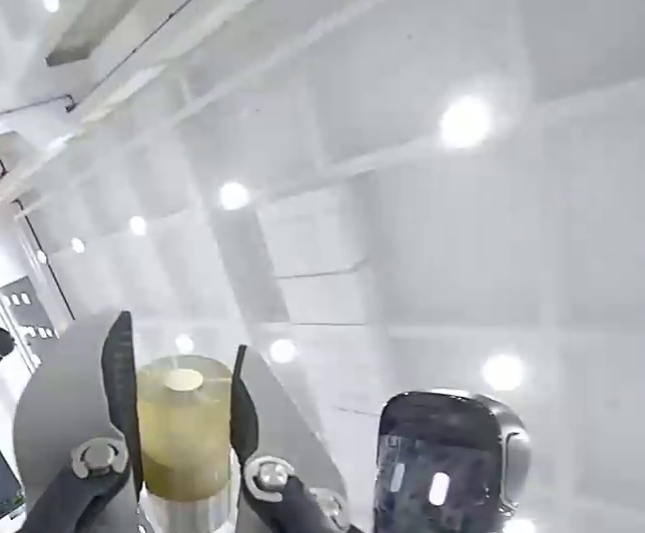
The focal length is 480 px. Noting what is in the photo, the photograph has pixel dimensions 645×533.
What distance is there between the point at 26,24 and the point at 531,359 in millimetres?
5834

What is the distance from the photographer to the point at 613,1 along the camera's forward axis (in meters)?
2.885

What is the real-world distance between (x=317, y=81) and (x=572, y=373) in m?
2.642

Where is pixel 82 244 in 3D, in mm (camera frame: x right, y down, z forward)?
(-3453, -406, 6668)

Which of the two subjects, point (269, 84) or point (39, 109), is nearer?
point (269, 84)

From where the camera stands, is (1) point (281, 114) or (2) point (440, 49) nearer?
(2) point (440, 49)

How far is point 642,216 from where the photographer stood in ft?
9.920

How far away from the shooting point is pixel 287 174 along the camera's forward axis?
14.160ft

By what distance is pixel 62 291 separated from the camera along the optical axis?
24.793 feet

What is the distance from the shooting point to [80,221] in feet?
21.681

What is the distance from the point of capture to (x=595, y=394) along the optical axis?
11.136 ft

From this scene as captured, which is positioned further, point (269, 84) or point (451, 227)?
point (269, 84)

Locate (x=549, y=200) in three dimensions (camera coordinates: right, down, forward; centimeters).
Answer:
(127.0, -35.3, 327.6)

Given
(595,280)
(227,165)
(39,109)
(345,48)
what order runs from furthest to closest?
(39,109)
(227,165)
(345,48)
(595,280)

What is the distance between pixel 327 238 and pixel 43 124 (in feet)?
14.556

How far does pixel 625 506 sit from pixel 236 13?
4.533 meters

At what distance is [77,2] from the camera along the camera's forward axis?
4.524m

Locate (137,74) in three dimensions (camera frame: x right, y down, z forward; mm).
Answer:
(-1780, -1909, 4791)

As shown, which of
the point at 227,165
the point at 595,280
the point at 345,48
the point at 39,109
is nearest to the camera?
the point at 595,280

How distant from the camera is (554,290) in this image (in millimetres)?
3375

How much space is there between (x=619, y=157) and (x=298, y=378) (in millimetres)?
3049

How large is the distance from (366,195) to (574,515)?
2749 millimetres

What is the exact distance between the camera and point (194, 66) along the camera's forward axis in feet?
15.024
